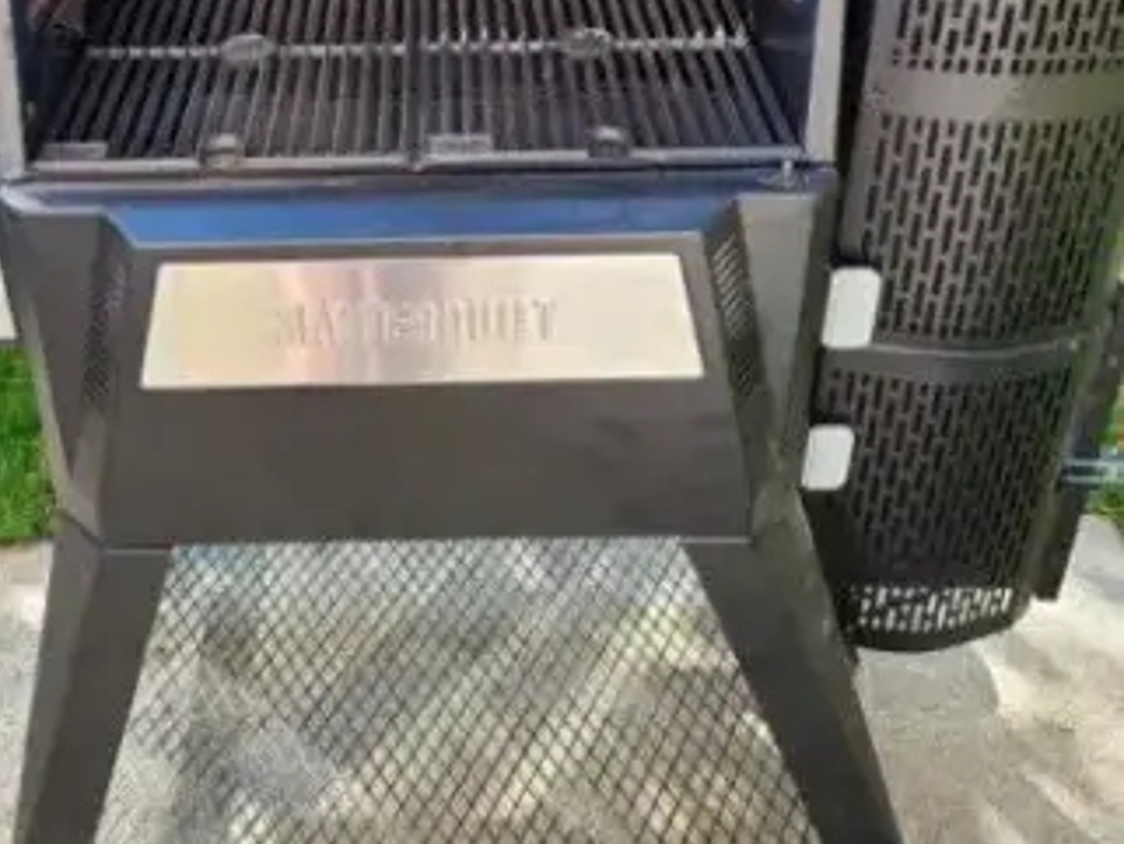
Query: Find which of point (933, 267) and point (341, 670) lies farther from the camera.
a. point (341, 670)
b. point (933, 267)
Result: a
Query: In this picture, how far from the camera is the metal nameplate at pixel (418, 323)?
a. 1.47 m
b. 2.85 m
c. 0.76 m
Result: a
Query: Quick one: depth of the lower cooking grate at pixel (414, 68)?
a. 3.35 m
b. 1.65 m
Result: b
Query: I want to know how far point (1006, 492) is from the camera.
a. 1.00 m
b. 0.56 m
c. 1.80 m
Result: c
Query: depth of point (891, 89)
a. 0.41 m
b. 1.59 m
c. 0.21 m
d. 0.80 m
Result: b
Query: Calculate the distance from the lower cooking grate at pixel (414, 68) to the metal nameplate at pixel (418, 323).
a. 0.24 m
b. 0.12 m
Result: a
